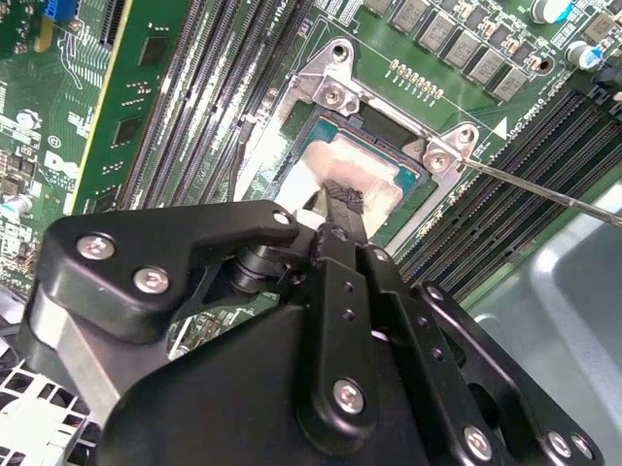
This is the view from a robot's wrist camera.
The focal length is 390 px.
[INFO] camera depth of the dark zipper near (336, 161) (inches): Dark zipper not visible
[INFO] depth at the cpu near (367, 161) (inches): 5.7
